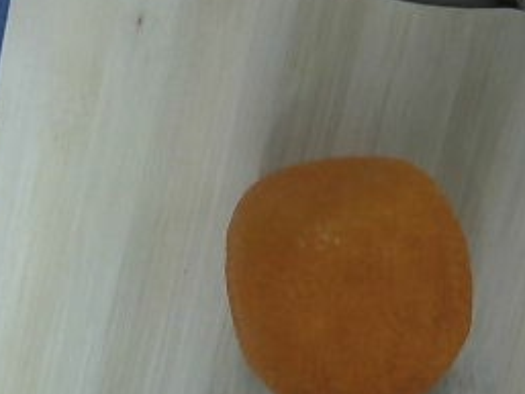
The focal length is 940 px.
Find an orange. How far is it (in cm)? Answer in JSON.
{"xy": [348, 276], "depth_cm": 23.4}
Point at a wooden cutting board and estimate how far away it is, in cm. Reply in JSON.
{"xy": [176, 66], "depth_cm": 28.4}
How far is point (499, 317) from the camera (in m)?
0.295
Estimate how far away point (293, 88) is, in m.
0.284
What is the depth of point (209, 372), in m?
0.299
